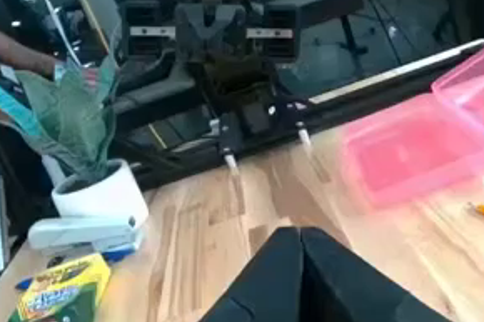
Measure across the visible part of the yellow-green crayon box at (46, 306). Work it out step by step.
Actual size ≈ 8.4 cm
Endpoints: (11, 318), (103, 289)
Size in pixels = √((103 - 11)² + (318 - 289)²) = 96 px
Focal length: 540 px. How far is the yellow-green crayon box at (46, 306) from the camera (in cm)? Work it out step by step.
Depth = focal length × actual size / size in pixels = 540 × 8.4 / 96 = 47.2 cm
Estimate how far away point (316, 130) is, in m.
0.775
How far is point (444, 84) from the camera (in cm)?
68.5
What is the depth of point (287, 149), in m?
0.757
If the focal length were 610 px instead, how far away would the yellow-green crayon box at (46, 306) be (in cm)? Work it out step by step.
Depth = focal length × actual size / size in pixels = 610 × 8.4 / 96 = 53.4 cm
